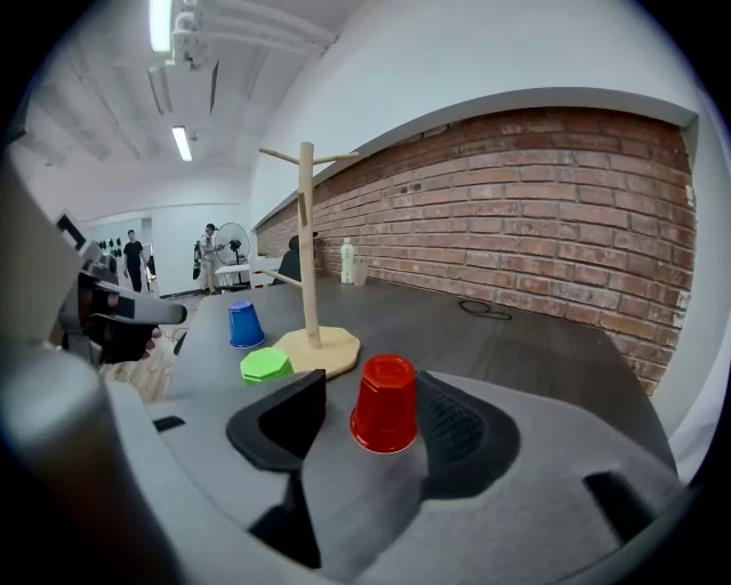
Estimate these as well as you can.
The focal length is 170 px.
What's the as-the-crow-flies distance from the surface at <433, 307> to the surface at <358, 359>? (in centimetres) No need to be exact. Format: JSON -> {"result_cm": 33}
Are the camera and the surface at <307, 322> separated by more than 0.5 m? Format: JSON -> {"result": false}
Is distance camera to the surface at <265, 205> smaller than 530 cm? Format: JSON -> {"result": true}
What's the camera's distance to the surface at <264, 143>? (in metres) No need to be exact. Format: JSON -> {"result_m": 2.30}
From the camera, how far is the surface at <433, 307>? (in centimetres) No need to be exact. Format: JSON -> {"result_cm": 51}
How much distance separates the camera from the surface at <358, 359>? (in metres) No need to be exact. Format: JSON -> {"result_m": 0.27}
